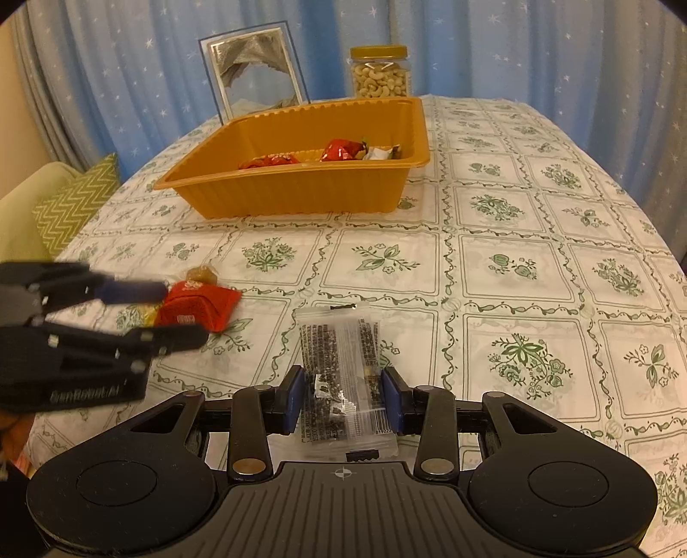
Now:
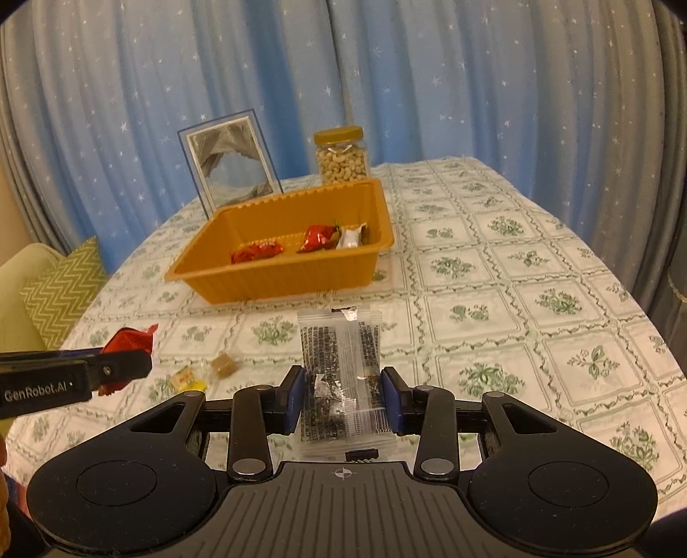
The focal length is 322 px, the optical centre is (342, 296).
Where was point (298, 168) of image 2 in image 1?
[334, 92]
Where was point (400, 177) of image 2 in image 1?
[445, 109]
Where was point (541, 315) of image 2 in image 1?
[598, 288]
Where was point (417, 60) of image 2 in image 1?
out of view
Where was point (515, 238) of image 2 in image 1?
[571, 192]
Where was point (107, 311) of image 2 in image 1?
[103, 226]
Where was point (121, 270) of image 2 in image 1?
[127, 183]
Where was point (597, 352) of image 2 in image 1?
[657, 352]
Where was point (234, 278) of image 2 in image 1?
[230, 188]
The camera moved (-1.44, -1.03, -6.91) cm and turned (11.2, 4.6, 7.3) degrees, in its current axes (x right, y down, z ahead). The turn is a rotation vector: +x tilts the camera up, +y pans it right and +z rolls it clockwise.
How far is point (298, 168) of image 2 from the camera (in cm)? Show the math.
Same point in image 1: (334, 92)
Lens distortion: too large to triangulate
Estimated depth ≈ 85.6 cm
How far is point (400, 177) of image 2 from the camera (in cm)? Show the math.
Same point in image 1: (445, 109)
Lens distortion: too large to triangulate
Estimated depth ≈ 67.7 cm
